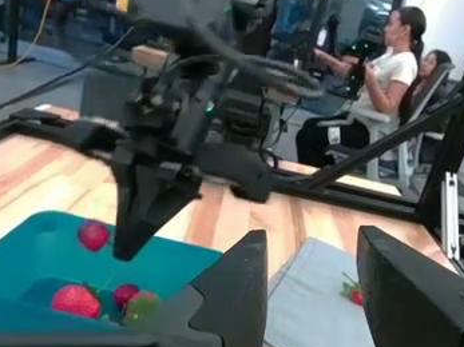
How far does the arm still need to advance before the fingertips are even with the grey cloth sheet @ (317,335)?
9.8 inches
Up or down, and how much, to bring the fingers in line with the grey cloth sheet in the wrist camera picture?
9.6 inches down
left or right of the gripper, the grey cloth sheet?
Right
